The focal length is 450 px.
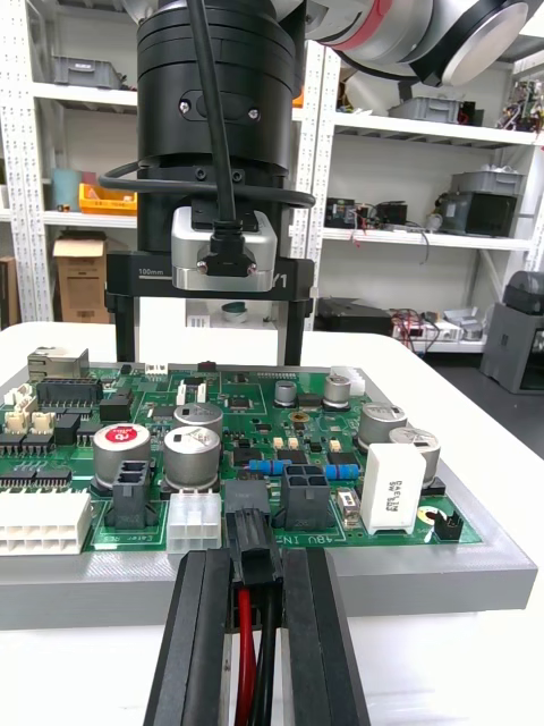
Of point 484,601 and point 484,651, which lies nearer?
point 484,601

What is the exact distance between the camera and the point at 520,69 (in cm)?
276.3

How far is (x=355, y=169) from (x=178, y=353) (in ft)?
8.151

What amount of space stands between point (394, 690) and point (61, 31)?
2.774m

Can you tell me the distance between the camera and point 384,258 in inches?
113.86

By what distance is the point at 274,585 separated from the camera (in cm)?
9.8

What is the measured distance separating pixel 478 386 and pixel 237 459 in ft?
8.779

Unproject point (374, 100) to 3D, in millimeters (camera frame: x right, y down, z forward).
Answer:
(640, -1571, 2653)

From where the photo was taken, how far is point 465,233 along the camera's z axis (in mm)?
2755

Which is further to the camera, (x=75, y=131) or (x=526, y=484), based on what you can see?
(x=75, y=131)

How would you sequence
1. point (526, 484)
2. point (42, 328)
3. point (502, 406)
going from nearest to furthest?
1. point (526, 484)
2. point (42, 328)
3. point (502, 406)

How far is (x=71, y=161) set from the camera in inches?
97.52

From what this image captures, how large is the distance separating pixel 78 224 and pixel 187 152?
2323 millimetres

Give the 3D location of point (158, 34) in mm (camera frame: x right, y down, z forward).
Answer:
(-55, -162, 218)

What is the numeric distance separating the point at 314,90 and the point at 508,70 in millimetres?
1633

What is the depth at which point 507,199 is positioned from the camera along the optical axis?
270.5 centimetres

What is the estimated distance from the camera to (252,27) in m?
0.217

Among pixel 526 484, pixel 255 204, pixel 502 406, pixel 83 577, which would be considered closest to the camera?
pixel 83 577

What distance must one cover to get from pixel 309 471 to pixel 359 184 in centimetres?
298.1

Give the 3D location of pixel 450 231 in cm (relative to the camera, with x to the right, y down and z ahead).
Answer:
(116.7, -82.8, 283.3)

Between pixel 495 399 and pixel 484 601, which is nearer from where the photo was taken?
pixel 484 601

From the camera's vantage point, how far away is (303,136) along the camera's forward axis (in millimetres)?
2067

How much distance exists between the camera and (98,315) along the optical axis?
8.220 ft
